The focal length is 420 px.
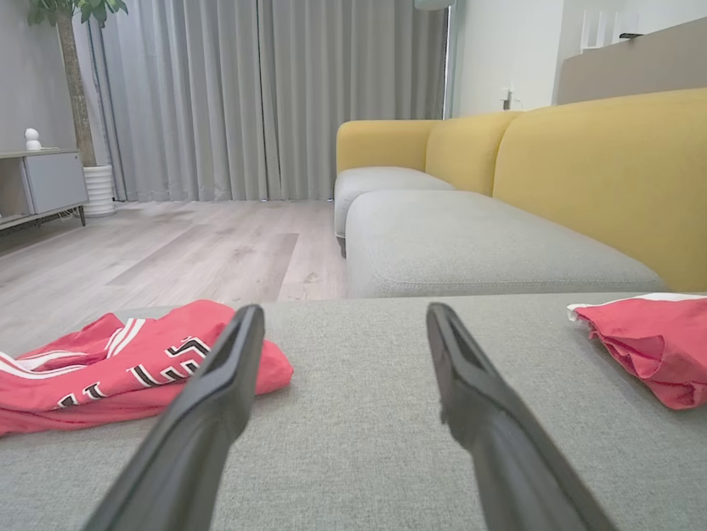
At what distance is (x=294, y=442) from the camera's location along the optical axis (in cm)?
27.5

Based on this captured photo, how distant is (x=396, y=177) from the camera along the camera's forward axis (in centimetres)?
219.1

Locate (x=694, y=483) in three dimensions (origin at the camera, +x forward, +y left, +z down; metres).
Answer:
(0.244, -0.209, 0.133)

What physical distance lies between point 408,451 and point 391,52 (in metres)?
3.794

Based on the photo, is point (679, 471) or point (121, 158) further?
point (121, 158)

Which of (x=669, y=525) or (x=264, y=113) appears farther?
(x=264, y=113)

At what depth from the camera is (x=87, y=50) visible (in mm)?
3321

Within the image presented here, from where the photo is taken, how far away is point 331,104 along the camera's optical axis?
3.614 metres

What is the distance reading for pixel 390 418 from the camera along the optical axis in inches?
11.69

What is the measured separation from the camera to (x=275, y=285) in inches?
65.38

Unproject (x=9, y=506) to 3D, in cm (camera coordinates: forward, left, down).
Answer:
(22.6, 20.4, 14.3)

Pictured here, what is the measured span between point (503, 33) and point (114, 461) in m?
2.765

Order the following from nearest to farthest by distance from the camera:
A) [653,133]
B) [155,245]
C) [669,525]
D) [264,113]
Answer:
1. [669,525]
2. [653,133]
3. [155,245]
4. [264,113]

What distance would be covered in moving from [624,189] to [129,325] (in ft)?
3.366

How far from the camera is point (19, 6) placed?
100.41 inches

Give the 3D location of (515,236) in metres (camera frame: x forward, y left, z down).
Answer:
(0.895, -0.344, -0.062)

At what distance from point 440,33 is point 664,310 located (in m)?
3.761

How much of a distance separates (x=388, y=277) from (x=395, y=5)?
11.329 feet

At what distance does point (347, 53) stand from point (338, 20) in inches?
9.97

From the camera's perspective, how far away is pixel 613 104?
1095 mm

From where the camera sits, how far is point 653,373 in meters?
0.297

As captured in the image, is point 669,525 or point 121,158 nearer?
point 669,525

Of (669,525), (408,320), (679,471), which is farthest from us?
(408,320)
